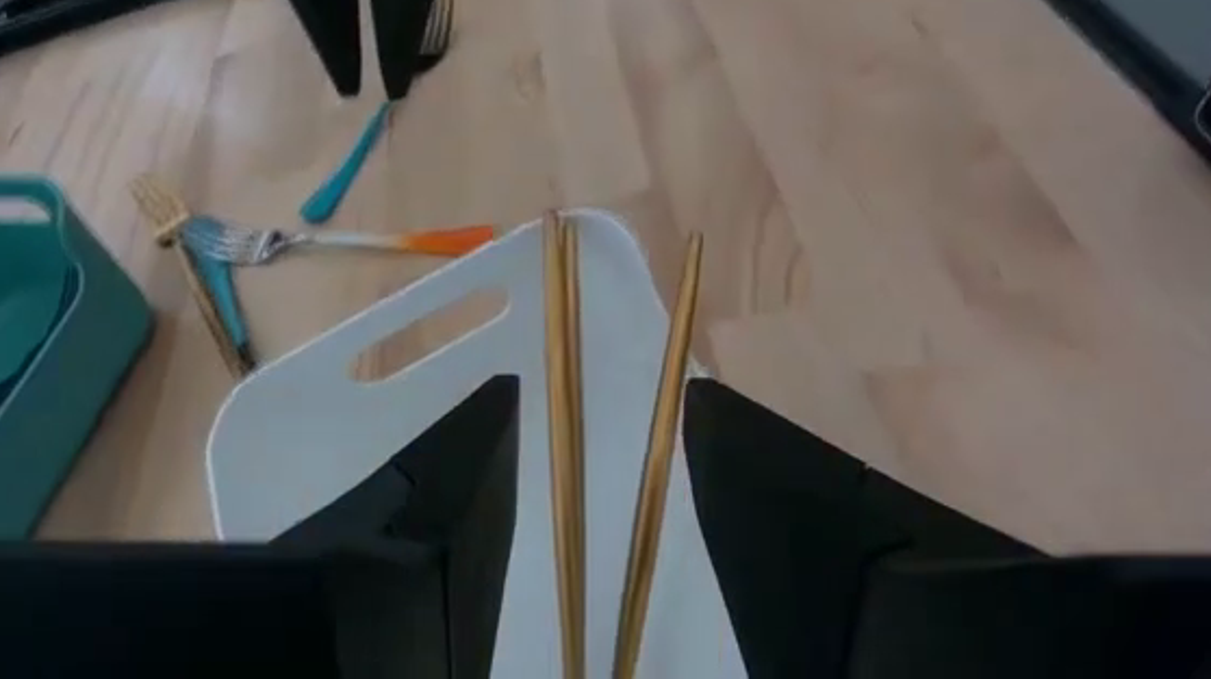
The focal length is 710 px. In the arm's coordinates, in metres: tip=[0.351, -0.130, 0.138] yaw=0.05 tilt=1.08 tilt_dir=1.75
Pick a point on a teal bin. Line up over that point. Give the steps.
Teal bin: pixel (3, 319)
Spot straight below the gripper: (692, 653)
Offset right in the picture ≈ -0.352 m
Offset up in the picture ≈ 0.184 m
Picture right, in the arm's axes = (cos(yaw), sin(yaw)) = (cos(0.05), sin(0.05)) = (0.999, 0.050)
Picture up, in the arm's axes = (-sin(yaw), cos(yaw)) = (-0.050, 0.999)
Move = offset right · picture right + offset up · picture up = -0.352 · (0.999, 0.050) + 0.184 · (-0.050, 0.999) = (-0.361, 0.166) m
Goal = tip + move = (0.351, -0.130) + (-0.361, 0.166) = (-0.010, 0.036) m
Length of the move = √((-0.361)² + 0.166²) = 0.397 m
Lined up before the move (within 0.02 m)? 0.397 ≥ 0.02, so no
